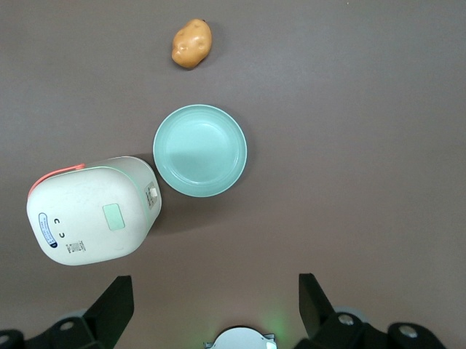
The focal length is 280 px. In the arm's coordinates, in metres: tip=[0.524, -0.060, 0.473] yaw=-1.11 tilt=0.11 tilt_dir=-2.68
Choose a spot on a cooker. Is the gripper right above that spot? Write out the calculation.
Cooker: pixel (91, 211)
Spot straight below the gripper: (232, 149)
Offset right in the picture: about -0.230 m
Offset up in the picture: about -0.071 m
Picture right, in the arm's axes = (cos(yaw), sin(yaw)) = (cos(-1.11), sin(-1.11)) = (0.445, -0.896)
Picture up, in the arm's axes = (-sin(yaw), cos(yaw)) = (0.896, 0.445)
Move = offset right * picture right + offset up * picture up = -0.230 * (0.445, -0.896) + (-0.071) * (0.896, 0.445) = (-0.166, 0.174) m
New position = tip + move = (0.524, -0.060) + (-0.166, 0.174) = (0.358, 0.114) m
Distance to move = sqrt((-0.166)^2 + 0.174^2) = 0.240 m
Lined up (within 0.02 m)? 0.240 >= 0.02, so no
